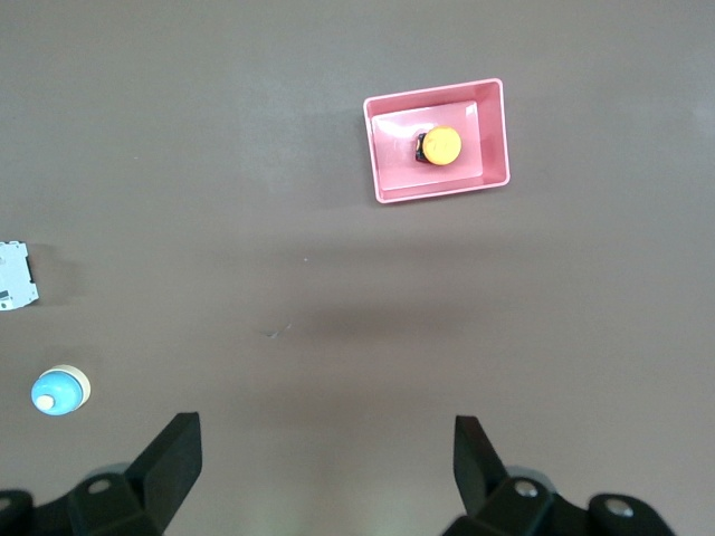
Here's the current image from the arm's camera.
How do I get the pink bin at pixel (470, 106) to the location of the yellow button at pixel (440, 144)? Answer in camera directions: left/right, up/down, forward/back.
Left 4.8 cm, down 6.4 cm, back 6.6 cm

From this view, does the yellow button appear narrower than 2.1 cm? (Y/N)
N

